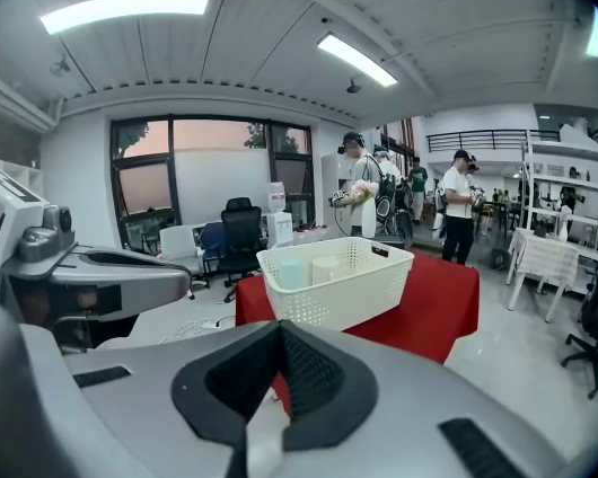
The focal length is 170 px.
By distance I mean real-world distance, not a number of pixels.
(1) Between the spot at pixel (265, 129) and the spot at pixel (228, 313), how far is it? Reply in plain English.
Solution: ~3.08 meters
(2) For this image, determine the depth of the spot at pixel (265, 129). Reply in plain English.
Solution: About 2.80 meters.
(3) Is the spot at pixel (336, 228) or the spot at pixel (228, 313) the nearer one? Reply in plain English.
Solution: The spot at pixel (228, 313), it seems.
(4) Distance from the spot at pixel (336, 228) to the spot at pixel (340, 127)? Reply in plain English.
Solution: roughly 2.26 meters
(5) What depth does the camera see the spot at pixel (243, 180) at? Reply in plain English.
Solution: Around 2.75 meters.
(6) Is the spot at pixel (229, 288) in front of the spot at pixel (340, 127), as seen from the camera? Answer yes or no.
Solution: yes
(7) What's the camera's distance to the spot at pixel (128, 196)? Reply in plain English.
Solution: I'd say 1.81 meters.
